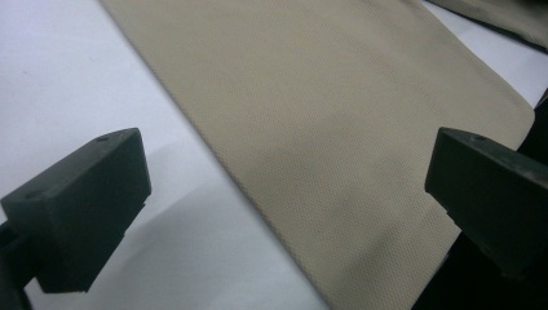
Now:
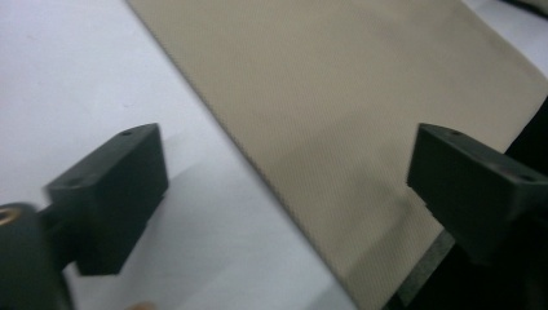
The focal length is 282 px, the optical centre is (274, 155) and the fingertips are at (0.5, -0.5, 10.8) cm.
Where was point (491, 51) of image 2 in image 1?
[475, 76]
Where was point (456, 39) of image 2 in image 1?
[441, 64]
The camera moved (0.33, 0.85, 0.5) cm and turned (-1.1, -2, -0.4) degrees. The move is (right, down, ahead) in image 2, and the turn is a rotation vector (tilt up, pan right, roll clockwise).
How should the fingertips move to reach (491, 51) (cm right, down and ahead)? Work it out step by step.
In image 1: (475, 76)
Lens distortion: small
With the camera's turn undone = (475, 76) rotated by (1.1, 2, 0.4) degrees = (492, 69)
Disparity in y = 69 - 51 = 18 px
Pixels from centre = 69 - 155 = -86 px
Depth = (focal length × move down - pixels from centre × move ahead) / disparity = (282 × 0.85 - (-86) × 0.5) / 18 = (239.7 - (-43)) / 18 = 282.7 / 18 = 15.7 cm
Right of the camera ≈ 12.3 cm
Down from the camera ≈ -5.9 cm
From the fingertips = (right, down, depth) - fingertips = (12.3, -5.9, 15.7) - (0.5, -0.5, 10.8) = (11.8, -5.4, 4.9) cm
Between the fingers? no
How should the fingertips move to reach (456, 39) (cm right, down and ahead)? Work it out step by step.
In image 1: (441, 64)
Lens distortion: small
With the camera's turn undone = (441, 64) rotated by (1.1, 2, 0.4) degrees = (456, 57)
Disparity in y = 57 - 39 = 18 px
Pixels from centre = 57 - 155 = -98 px
Depth = (focal length × move down - pixels from centre × move ahead) / disparity = (282 × 0.85 - (-98) × 0.5) / 18 = (239.7 - (-49)) / 18 = 288.7 / 18 = 16.0 cm
Right of the camera ≈ 10.5 cm
Down from the camera ≈ -6.7 cm
From the fingertips = (right, down, depth) - fingertips = (10.5, -6.7, 16.0) - (0.5, -0.5, 10.8) = (10.0, -6.2, 5.2) cm
Between the fingers? no
